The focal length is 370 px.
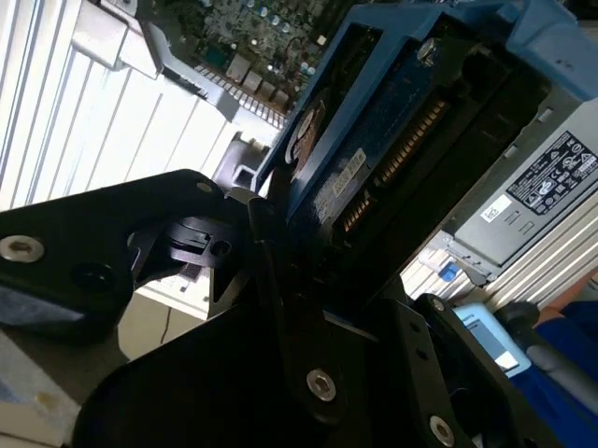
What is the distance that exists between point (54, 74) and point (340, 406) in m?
0.500

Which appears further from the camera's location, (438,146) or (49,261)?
(438,146)

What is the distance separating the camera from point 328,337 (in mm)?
75

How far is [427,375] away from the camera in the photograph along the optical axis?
0.263 feet

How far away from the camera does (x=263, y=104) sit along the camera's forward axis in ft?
1.277

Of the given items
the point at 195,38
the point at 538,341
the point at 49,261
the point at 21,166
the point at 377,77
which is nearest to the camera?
the point at 49,261

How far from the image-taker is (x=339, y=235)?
0.101 m

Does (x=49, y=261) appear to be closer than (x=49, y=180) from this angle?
Yes

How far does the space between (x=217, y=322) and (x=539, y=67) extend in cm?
8.2

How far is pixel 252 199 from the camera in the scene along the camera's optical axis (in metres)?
0.116

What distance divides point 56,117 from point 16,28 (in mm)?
94

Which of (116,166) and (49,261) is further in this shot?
(116,166)

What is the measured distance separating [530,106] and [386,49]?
0.150ft

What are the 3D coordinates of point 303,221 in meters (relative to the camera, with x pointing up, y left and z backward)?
(0.002, -0.001, -0.119)

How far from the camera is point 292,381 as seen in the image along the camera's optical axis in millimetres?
61

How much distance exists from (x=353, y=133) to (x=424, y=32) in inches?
1.26

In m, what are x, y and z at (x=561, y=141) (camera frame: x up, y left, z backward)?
(0.071, -0.215, -0.301)

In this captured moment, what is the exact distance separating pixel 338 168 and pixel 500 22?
0.173ft

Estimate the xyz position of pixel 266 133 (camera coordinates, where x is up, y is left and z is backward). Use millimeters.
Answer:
(74, 26, -288)

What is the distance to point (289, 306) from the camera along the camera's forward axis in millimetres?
77

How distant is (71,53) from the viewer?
40.6 cm

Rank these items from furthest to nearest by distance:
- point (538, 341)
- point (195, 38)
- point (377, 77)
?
point (538, 341) → point (195, 38) → point (377, 77)

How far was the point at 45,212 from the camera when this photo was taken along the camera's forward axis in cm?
7.0
